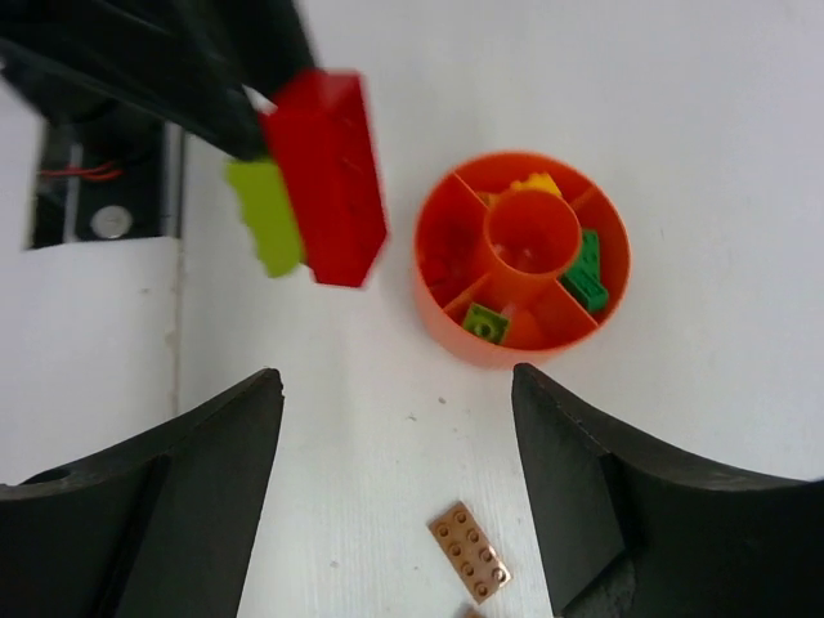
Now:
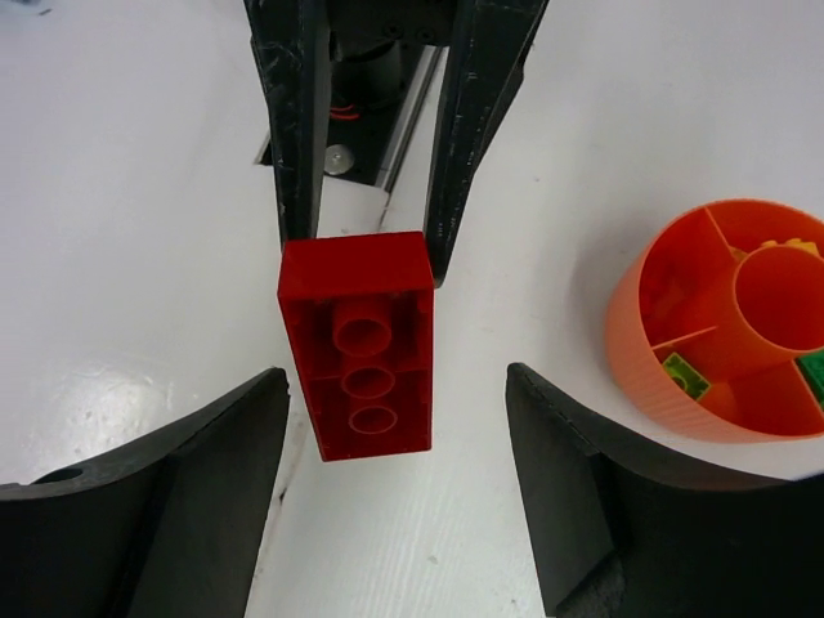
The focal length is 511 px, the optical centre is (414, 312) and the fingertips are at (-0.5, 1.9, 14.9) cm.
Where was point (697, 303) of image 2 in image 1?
[473, 256]
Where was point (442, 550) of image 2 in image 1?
[339, 552]
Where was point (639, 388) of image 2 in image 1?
[454, 345]
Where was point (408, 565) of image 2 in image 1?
[314, 579]
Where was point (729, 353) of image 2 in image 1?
[510, 291]
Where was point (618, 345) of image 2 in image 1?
[425, 314]
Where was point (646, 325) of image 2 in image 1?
[437, 289]
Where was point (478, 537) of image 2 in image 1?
[368, 526]
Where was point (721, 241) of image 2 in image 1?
[475, 197]
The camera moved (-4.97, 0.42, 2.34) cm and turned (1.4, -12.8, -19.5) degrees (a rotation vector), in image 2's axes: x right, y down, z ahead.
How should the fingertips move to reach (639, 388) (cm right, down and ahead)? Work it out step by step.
Same point in image 1: (454, 345)
Lens distortion: small
With the camera's turn undone = (454, 345) rotated by (-1.4, 12.8, 19.5) degrees = (554, 391)
Shift in x = 554 - 639 = -85 px
Pixels from centre = 554 - 414 = 140 px
Depth = (focal length · move right - pixels from centre · move ahead) / shift = (511 · (-4.97) - 140 · 2.34) / (-85) = (-2539.67 - 327.6) / (-85) = -2867.27 / (-85) = 33.7 cm
Right of the camera = (x - centre x) · depth / focal length = (639 - 414) · 33.7 / 511 = 14.8 cm
Down from the camera = (y - centre y) · depth / focal length = (388 - 312) · 33.7 / 511 = 5.0 cm
Offset = (right, down, depth) - fingertips = (14.8, 5.0, 33.7) - (-0.5, 1.9, 14.9) = (15.3, 3.1, 18.8) cm
Between the fingers? no
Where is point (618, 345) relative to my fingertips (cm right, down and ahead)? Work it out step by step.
Same point in image 1: (425, 314)
Lens distortion: small
With the camera's turn undone = (425, 314) rotated by (-1.4, 12.8, 19.5) degrees = (536, 350)
Shift in x = 536 - 618 = -82 px
Pixels from centre = 536 - 414 = 122 px
Depth = (focal length · move right - pixels from centre · move ahead) / shift = (511 · (-4.97) - 122 · 2.34) / (-82) = (-2539.67 - 285.48) / (-82) = -2825.15 / (-82) = 34.5 cm
Right of the camera = (x - centre x) · depth / focal length = (618 - 414) · 34.5 / 511 = 13.8 cm
Down from the camera = (y - centre y) · depth / focal length = (345 - 312) · 34.5 / 511 = 2.2 cm
Offset = (right, down, depth) - fingertips = (13.8, 2.2, 34.5) - (-0.5, 1.9, 14.9) = (14.3, 0.3, 19.6) cm
Between the fingers? no
